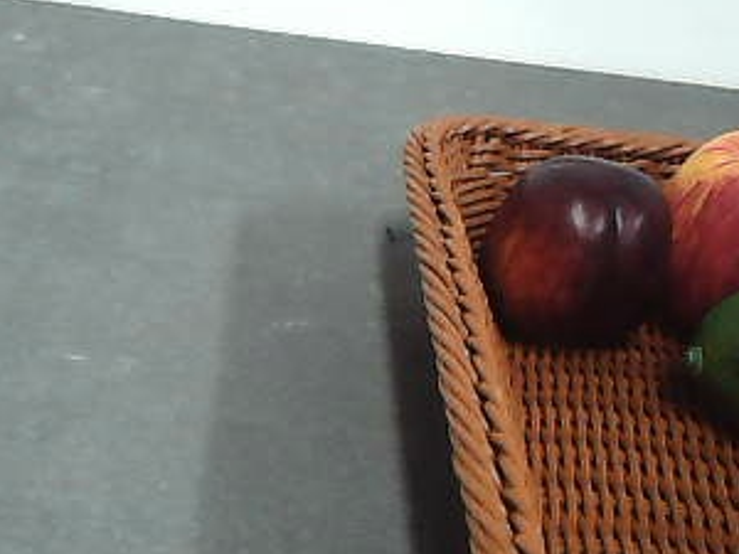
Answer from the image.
Euclidean distance point [439, 355] to point [250, 60] (millimetres)	410
distance point [94, 365] to point [173, 178] (millimetres)	158
depth of point [250, 60] (millimetres)	666
point [146, 547]–point [585, 203] distance (millimetres)	184
which nearer point [94, 365] vs point [173, 178]	point [94, 365]
farther from viewpoint point [439, 355] vs point [585, 203]	point [585, 203]
